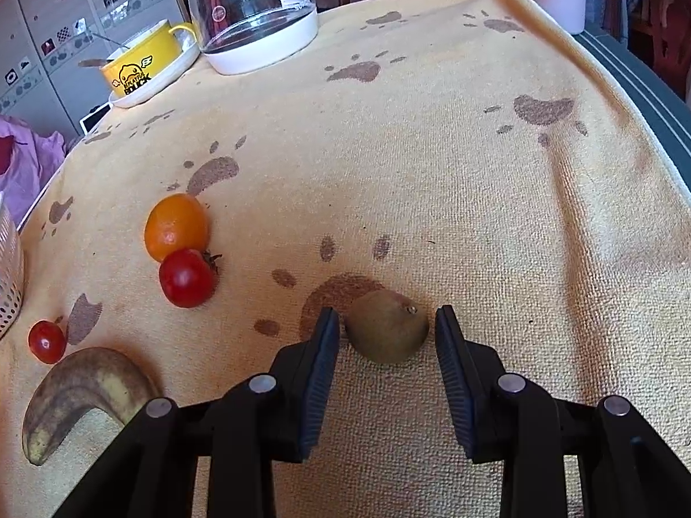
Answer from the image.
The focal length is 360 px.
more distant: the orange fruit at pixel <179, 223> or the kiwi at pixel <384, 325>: orange fruit
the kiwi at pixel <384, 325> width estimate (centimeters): 2.7
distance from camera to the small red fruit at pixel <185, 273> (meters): 0.145
